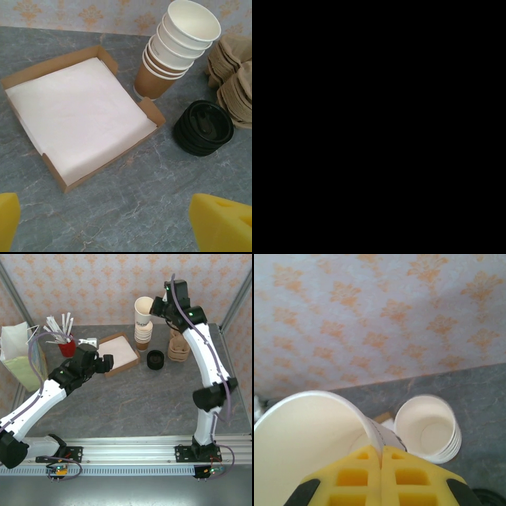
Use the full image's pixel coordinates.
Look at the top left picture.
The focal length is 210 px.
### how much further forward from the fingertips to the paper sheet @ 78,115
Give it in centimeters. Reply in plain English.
The gripper's remaining advance to be level with the paper sheet @ 78,115 is 26.5 centimeters.

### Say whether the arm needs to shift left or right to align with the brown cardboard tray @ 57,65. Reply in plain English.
For alignment with the brown cardboard tray @ 57,65, the direction of travel is left.

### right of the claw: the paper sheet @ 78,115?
no

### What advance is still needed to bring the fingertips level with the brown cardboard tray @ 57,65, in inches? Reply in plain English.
Along the tool axis, the brown cardboard tray @ 57,65 sits beyond the tool tip by 13.2 inches.

